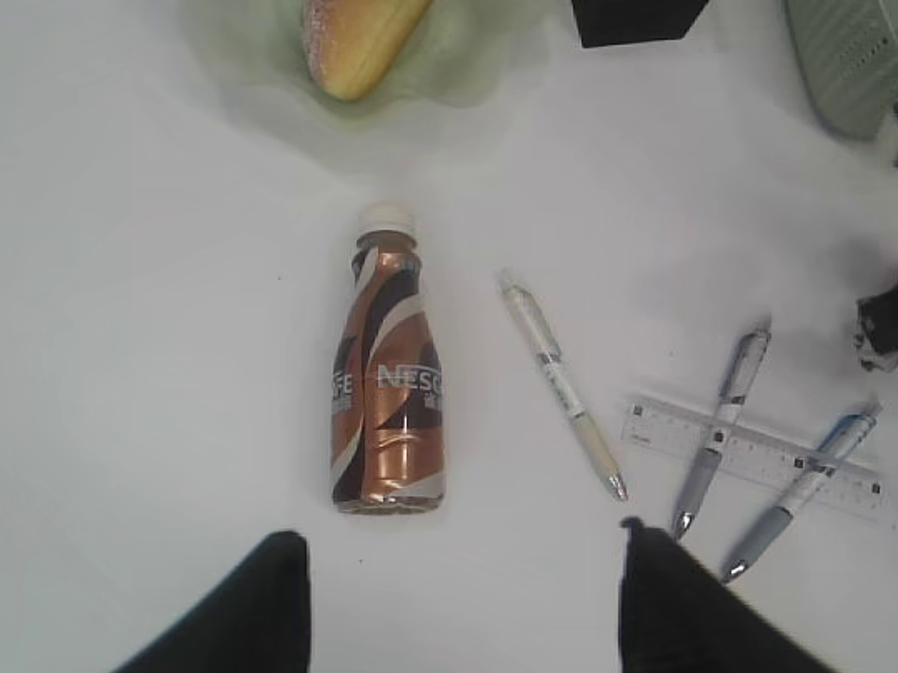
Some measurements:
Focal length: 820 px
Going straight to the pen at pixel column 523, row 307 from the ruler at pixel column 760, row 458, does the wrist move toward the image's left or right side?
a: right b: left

b

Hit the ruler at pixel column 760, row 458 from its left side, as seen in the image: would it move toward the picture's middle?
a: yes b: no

b

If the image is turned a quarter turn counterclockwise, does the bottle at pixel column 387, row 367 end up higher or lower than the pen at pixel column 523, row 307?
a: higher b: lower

b

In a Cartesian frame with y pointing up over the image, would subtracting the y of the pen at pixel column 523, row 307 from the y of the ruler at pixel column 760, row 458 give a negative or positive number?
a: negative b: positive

a

